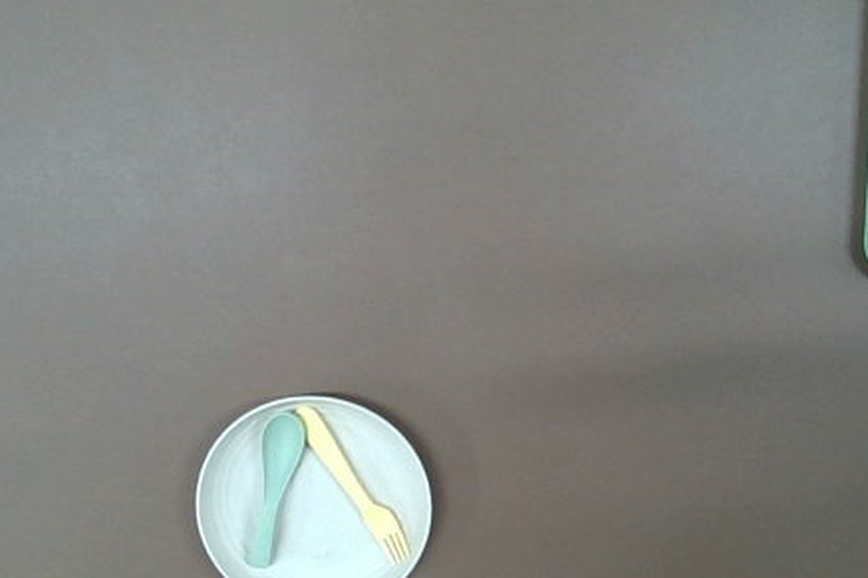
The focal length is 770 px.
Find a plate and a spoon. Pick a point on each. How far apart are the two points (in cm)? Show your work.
Plate: at (330, 571), depth ≈ 68.1 cm
Spoon: at (283, 435), depth ≈ 65.2 cm
Gap across the image ≈ 12.8 cm
Depth gap = 68.1 - 65.2 = 2.9 cm
Distance = sqrt(gap across the image^2 + depth gap^2) = sqrt(12.8^2 + 2.9^2) = 13.1 cm
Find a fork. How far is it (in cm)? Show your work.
Pixel: (384, 525)
Edges: (300, 405), (407, 558)
Span in pixels = sqrt((407 - 300)^2 + (558 - 405)^2) = 187 px
Actual span ≈ 16.4 cm
Depth = focal length * actual span / span in pixels = 770 * 16.4 / 187 = 67.5 cm
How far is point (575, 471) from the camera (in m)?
0.671
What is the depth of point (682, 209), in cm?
63.2
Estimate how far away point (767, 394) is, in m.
0.663
